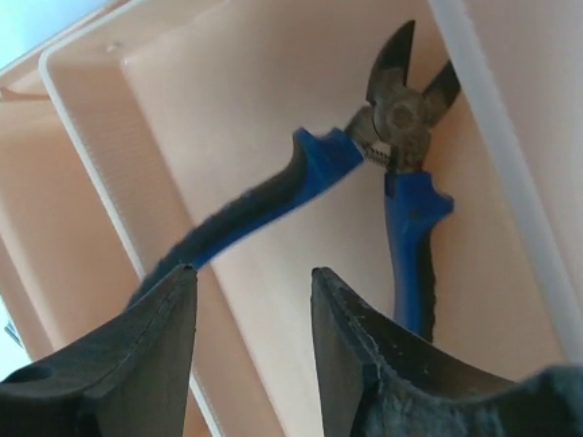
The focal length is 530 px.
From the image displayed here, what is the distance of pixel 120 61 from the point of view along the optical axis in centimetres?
19.7

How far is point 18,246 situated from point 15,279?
0.019 metres

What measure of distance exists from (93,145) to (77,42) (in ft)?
0.118

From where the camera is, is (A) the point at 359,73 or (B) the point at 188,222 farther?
(B) the point at 188,222

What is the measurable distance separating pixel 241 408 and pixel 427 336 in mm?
79

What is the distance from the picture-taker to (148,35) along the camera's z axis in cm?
18.8

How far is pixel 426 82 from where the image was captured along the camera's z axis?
0.174m

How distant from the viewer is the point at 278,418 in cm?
22.1

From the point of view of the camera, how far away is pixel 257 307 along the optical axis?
21.1 cm

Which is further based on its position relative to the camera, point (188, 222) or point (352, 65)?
point (188, 222)

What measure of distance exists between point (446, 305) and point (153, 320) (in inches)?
4.90

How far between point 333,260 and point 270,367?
0.180 ft

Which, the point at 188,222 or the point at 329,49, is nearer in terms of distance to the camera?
the point at 329,49

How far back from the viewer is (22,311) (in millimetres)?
298

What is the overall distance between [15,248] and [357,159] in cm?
22.9

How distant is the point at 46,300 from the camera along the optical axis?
1.012 feet

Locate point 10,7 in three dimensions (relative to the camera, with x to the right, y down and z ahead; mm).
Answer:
(-200, -150, 357)

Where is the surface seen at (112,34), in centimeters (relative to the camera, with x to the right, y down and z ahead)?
(-6.3, -6.5, 18.1)

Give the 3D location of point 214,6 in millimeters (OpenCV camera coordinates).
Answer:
(-27, -74, 182)

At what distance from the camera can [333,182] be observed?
17.0cm

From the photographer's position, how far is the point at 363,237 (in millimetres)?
192
